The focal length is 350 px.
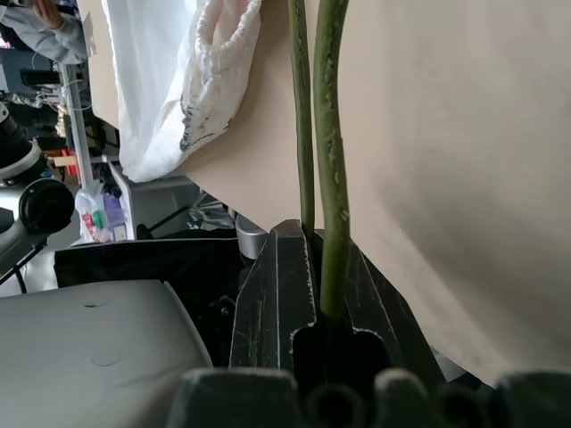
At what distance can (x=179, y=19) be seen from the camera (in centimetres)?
22.7

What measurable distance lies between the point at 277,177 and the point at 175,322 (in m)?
0.162

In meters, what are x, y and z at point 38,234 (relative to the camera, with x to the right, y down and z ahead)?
(-0.251, 0.021, 0.360)

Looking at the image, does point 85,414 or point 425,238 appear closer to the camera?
point 425,238

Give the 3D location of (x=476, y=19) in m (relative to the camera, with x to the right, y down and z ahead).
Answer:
(0.050, -0.050, 0.089)

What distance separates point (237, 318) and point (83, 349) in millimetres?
221

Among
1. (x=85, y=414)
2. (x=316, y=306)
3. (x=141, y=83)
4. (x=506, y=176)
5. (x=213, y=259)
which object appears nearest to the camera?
(x=316, y=306)

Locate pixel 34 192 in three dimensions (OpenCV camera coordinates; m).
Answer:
(-0.256, -0.022, 0.361)

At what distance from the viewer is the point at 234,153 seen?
0.210 meters

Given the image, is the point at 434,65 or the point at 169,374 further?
the point at 169,374

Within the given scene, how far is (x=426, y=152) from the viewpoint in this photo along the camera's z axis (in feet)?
0.354

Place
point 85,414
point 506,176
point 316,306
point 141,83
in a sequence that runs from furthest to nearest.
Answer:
point 141,83 → point 85,414 → point 506,176 → point 316,306

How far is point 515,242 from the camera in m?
0.093

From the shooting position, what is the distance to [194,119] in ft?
0.564

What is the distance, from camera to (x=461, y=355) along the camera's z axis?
113 mm

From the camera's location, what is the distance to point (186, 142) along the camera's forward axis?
186 millimetres

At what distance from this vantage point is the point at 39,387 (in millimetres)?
204

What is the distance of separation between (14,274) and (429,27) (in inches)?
16.84

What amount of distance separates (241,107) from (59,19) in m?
1.261

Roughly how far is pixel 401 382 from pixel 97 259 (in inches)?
32.62

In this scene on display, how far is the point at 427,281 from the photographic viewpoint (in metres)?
0.118

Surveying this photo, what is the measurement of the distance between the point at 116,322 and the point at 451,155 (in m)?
0.253

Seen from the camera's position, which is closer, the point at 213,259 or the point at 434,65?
the point at 434,65
